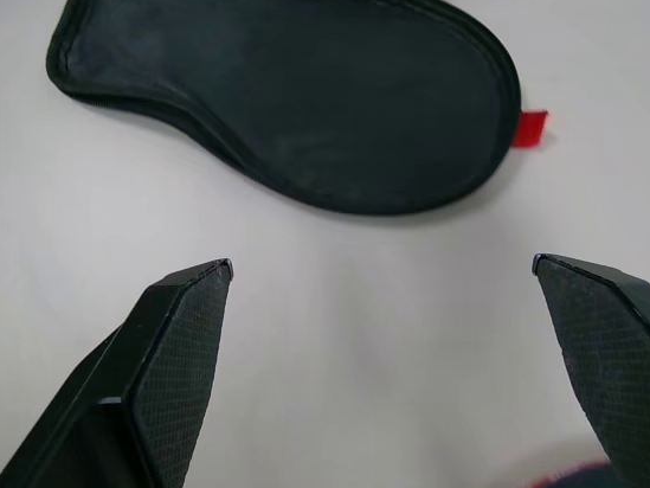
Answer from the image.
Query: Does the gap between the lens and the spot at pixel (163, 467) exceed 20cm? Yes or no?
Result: No.
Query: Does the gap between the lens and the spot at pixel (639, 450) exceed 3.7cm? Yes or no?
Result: Yes.
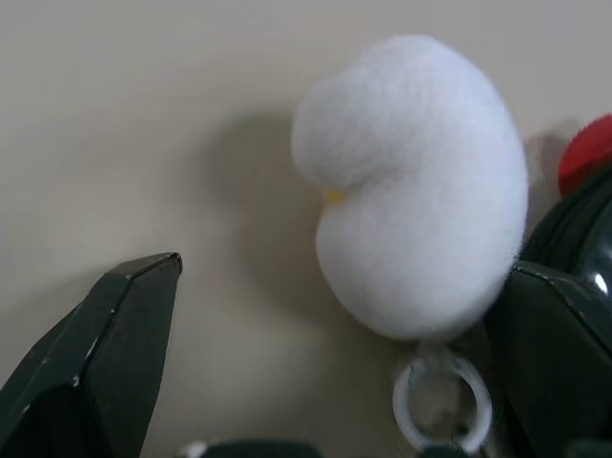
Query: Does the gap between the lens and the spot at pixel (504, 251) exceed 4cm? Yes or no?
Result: Yes.
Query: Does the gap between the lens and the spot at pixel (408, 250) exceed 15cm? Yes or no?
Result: No.
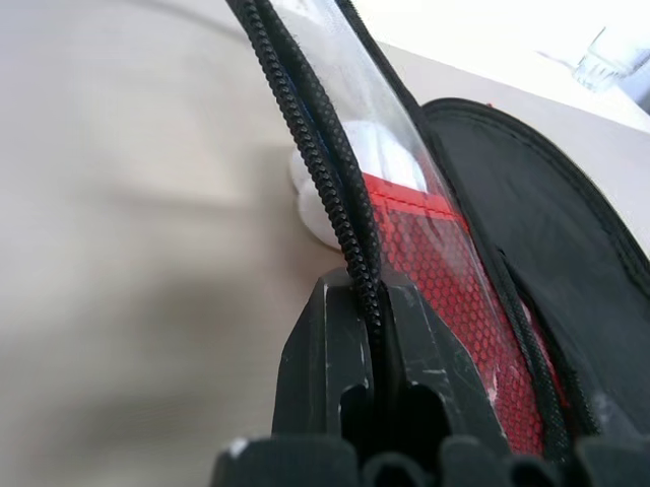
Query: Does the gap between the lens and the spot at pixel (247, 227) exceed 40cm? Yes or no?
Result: No.
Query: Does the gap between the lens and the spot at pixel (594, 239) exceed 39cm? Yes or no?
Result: No.
